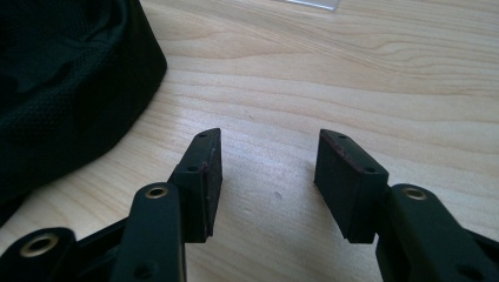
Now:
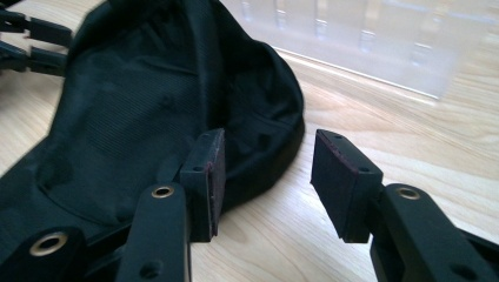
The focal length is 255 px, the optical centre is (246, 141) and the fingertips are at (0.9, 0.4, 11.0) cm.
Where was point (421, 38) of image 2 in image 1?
out of view
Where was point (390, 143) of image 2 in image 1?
[276, 68]
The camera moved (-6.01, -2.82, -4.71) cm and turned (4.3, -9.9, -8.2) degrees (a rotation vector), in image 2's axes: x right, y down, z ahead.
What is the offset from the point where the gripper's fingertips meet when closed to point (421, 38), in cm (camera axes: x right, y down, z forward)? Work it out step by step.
In image 1: out of view, so can't triangulate
Depth ~ 17.8 cm
Right of the camera ~ 12.4 cm
Down from the camera ~ -7.3 cm
From the fingertips = (right, down, depth) - fingertips = (12.4, -7.3, 17.8) - (0.9, 0.4, 11.0) = (11.5, -7.7, 6.8) cm
Would the fingertips close on that exact spot? no
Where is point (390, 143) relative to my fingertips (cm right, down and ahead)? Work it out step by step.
In image 1: (276, 68)
Lens distortion: small
Corrected for the turn = (276, 68) rotated by (-4.3, 9.9, 8.2) degrees = (330, 94)
Parallax in x = 330 - 390 = -60 px
Pixels from centre = 330 - 246 = 84 px
Depth = (focal length * move right - pixels from centre * move ahead) / parallax = (255 * (-6.01) - 84 * (-4.71)) / (-60) = (-1532.55 - (-395.64)) / (-60) = -1136.91 / (-60) = 18.9 cm
Right of the camera = (x - centre x) * depth / focal length = (390 - 246) * 18.9 / 255 = 10.7 cm
Down from the camera = (y - centre y) * depth / focal length = (143 - 141) * 18.9 / 255 = 0.1 cm
From the fingertips = (right, down, depth) - fingertips = (10.7, 0.1, 18.9) - (0.9, 0.4, 11.0) = (9.8, -0.3, 7.9) cm
Would the fingertips close on that exact spot? no
